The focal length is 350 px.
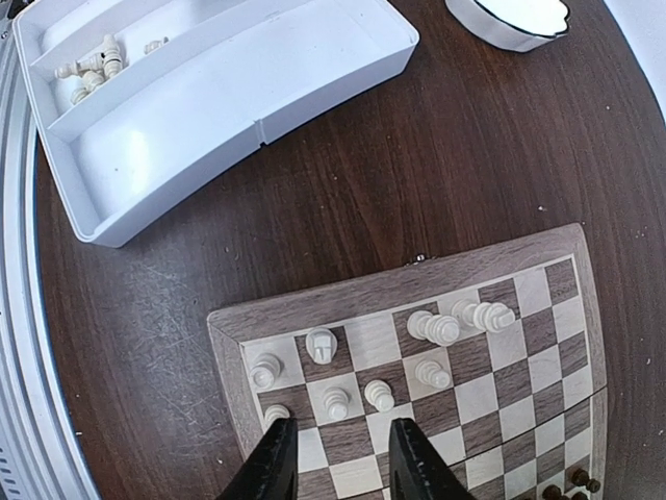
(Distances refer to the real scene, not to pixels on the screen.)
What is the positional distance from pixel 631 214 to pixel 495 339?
22.7 centimetres

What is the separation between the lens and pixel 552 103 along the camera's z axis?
27.8cm

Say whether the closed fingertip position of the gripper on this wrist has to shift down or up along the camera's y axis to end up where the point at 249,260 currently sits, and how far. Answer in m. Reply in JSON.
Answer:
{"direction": "up", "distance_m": 0.045}

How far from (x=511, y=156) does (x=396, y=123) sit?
0.10 metres

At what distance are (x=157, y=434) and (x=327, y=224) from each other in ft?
0.65

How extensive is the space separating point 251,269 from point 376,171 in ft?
0.36

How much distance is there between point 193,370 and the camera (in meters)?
0.22

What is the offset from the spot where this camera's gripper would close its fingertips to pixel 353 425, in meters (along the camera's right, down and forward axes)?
(0.008, 0.056, 0.109)

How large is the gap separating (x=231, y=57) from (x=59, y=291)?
0.23m

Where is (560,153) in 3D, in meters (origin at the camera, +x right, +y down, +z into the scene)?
(0.203, -0.086, 0.272)

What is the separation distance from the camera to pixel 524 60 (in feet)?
0.92

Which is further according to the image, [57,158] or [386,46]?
[386,46]

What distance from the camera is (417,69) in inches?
10.38

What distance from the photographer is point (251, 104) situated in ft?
0.79

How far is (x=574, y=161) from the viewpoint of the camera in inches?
10.76

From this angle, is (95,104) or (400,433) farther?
(95,104)

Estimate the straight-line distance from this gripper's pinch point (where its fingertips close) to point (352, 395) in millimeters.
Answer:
118

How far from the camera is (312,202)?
240mm

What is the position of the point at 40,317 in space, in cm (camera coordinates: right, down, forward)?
(-23.4, 5.5, 20.5)

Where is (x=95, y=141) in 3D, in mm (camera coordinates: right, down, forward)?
(-190, -83, 222)

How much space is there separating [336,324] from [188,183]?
13.0 cm

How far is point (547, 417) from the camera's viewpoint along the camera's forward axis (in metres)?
0.22

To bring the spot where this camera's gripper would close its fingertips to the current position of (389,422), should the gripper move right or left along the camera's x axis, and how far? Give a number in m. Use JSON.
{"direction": "right", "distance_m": 0.031}

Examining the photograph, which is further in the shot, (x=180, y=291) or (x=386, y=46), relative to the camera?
(x=386, y=46)

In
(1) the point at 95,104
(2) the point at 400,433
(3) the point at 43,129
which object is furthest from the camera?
(1) the point at 95,104

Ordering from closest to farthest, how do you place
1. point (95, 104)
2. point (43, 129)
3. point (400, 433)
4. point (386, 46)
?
point (400, 433)
point (43, 129)
point (95, 104)
point (386, 46)

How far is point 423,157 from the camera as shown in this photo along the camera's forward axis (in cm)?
25.4
